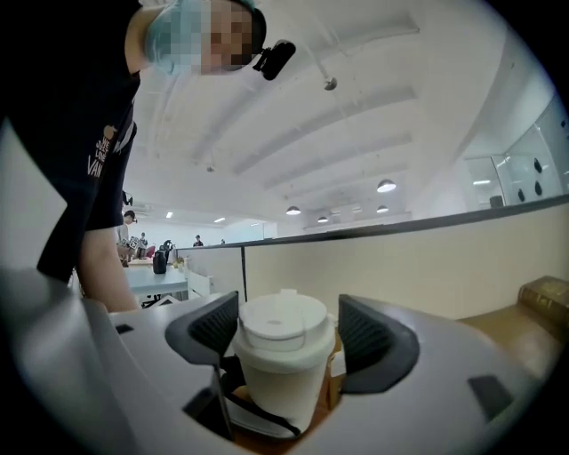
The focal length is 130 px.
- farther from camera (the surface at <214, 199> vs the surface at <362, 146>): The surface at <214, 199>.
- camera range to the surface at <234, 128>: 8.3 feet.
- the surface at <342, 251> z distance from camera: 1.3 feet.
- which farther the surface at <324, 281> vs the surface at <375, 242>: The surface at <324, 281>.
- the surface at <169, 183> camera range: 10.6 feet.
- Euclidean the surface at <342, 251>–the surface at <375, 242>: 0.3 feet.
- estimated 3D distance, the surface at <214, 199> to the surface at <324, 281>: 16.0 feet.
